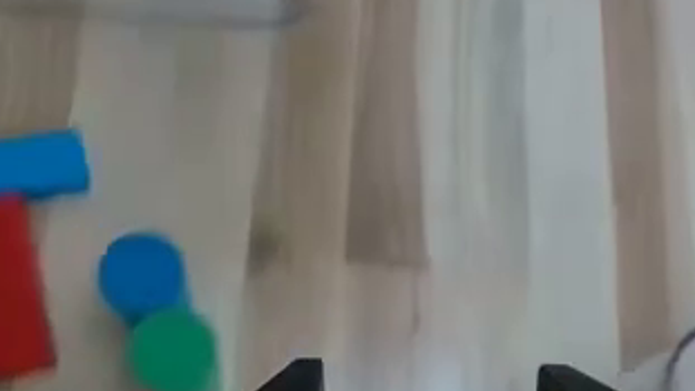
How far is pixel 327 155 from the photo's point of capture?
1.140 feet

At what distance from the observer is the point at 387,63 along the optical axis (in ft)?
1.217

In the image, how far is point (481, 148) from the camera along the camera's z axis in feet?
1.174

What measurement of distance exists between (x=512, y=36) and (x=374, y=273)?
153 millimetres

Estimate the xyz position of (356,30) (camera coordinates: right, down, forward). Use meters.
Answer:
(0.005, -0.083, 0.377)

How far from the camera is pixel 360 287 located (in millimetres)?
323

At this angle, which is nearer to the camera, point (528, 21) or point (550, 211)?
point (550, 211)

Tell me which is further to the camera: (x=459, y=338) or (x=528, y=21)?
(x=528, y=21)

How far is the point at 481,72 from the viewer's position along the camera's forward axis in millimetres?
375

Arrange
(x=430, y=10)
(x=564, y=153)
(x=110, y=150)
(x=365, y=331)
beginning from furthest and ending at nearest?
(x=430, y=10), (x=564, y=153), (x=110, y=150), (x=365, y=331)

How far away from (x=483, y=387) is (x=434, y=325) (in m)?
0.035

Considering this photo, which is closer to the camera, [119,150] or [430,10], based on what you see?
[119,150]

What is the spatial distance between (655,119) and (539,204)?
0.280 feet

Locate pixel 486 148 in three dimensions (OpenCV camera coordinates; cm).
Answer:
(6.9, -2.2, 35.8)

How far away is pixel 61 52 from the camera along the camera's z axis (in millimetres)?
352

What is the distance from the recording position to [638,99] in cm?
38.0

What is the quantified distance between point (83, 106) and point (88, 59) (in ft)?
0.083

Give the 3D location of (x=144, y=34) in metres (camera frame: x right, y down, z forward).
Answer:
(-0.098, -0.077, 0.362)

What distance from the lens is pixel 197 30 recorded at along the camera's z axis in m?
0.366

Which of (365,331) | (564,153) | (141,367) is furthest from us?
(564,153)

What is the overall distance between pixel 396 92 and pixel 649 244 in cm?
14.5

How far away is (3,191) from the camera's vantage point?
1.014 ft

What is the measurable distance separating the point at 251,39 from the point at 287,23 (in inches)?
0.79
